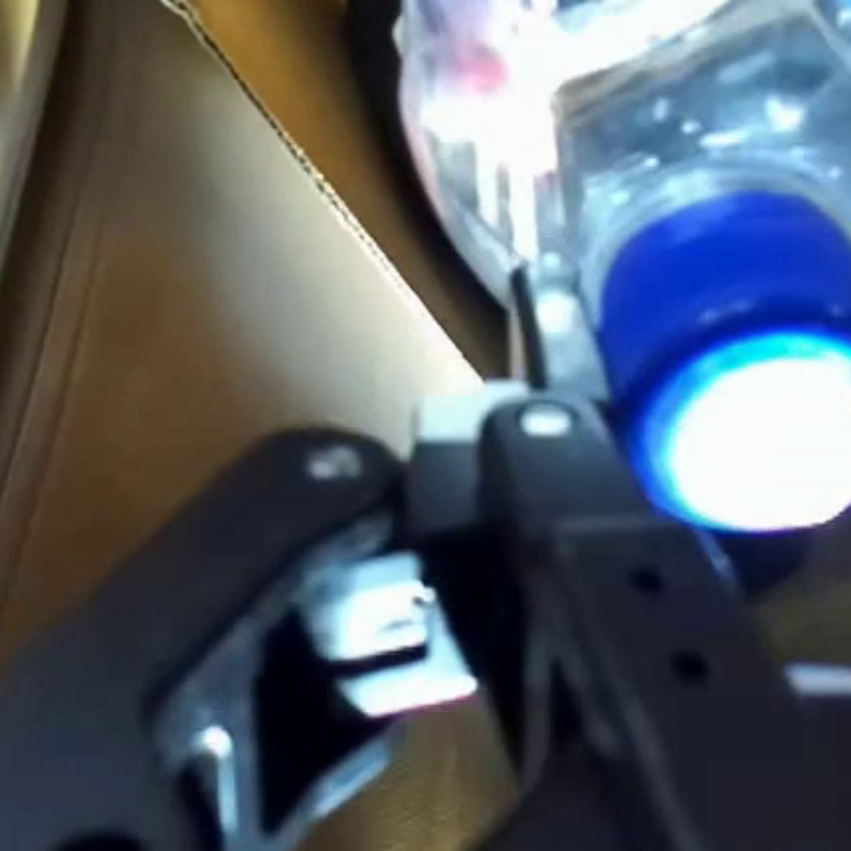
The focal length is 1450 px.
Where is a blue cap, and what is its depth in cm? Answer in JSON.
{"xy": [741, 317], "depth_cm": 14.4}
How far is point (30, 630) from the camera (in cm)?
28.8
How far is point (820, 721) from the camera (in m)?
0.085
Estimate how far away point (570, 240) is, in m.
0.177
